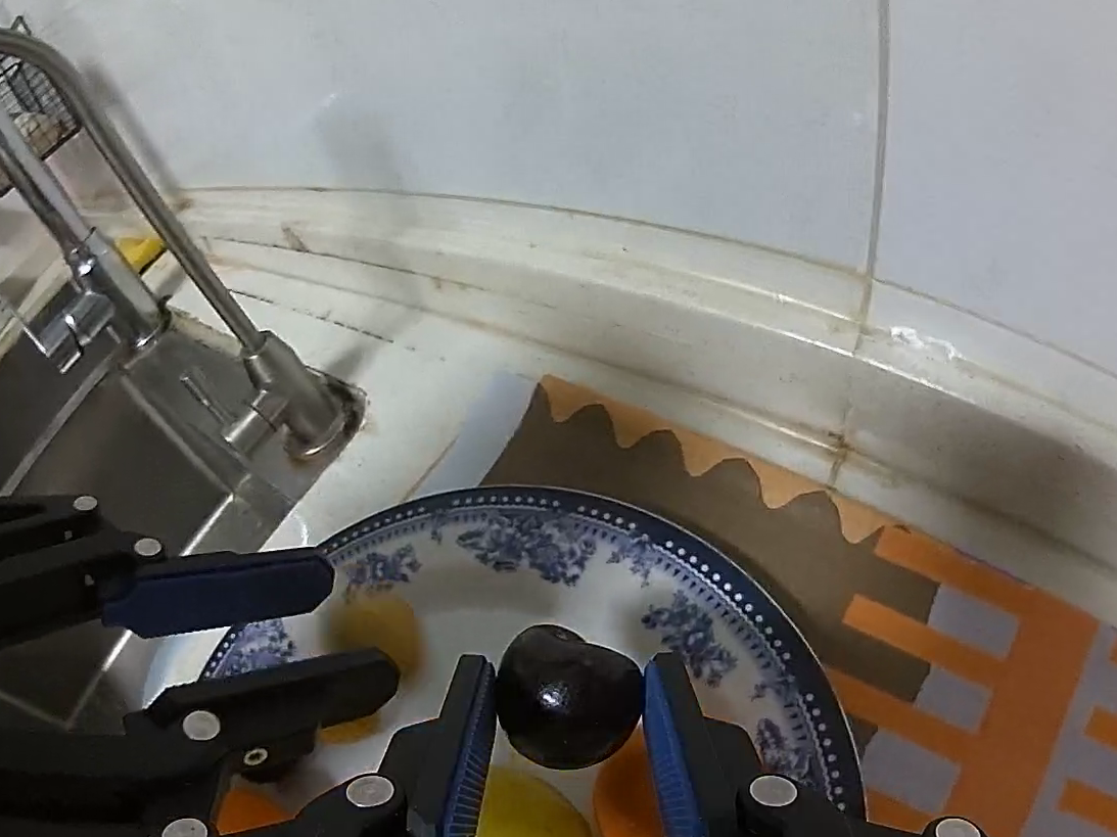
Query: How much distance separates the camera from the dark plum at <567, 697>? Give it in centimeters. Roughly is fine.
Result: ~11cm
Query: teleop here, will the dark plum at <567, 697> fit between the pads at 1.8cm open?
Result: Nope
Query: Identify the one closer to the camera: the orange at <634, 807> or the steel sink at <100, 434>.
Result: The orange
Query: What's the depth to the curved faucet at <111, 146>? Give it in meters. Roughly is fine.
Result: ~0.15m
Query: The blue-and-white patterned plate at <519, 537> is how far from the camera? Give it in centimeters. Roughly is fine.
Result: ~20cm
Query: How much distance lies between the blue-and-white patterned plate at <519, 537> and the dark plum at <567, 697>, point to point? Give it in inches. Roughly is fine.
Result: ~4in
